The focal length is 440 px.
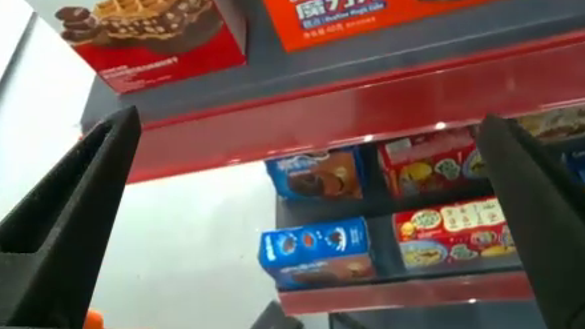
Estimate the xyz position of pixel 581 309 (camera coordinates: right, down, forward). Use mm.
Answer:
(54, 27, 85)

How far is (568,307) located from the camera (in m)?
0.089

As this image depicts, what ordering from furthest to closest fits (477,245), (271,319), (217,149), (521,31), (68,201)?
(271,319)
(477,245)
(217,149)
(521,31)
(68,201)

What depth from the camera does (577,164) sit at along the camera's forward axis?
1.431 feet

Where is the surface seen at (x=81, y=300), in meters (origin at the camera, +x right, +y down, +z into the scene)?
(-0.045, 0.029, 0.092)

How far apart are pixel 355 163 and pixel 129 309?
943 millimetres

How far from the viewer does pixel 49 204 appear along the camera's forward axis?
89 mm

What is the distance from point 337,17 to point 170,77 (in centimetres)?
11.3

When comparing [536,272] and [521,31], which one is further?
[521,31]

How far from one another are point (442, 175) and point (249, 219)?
0.784 meters

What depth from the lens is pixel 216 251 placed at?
4.142 feet

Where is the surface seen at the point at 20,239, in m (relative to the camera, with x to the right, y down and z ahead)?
(-0.052, 0.014, 0.082)

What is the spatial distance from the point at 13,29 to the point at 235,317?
1704 mm

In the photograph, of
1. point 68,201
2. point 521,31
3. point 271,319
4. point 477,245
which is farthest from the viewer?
point 271,319

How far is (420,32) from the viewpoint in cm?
24.3

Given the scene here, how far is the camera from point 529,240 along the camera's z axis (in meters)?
0.102

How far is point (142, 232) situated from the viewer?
1.363 metres

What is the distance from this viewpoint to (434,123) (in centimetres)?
25.4

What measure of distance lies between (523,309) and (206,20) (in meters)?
0.871

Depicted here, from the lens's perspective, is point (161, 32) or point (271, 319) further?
point (271, 319)

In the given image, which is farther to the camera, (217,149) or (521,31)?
(217,149)

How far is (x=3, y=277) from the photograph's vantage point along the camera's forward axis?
7.2 centimetres
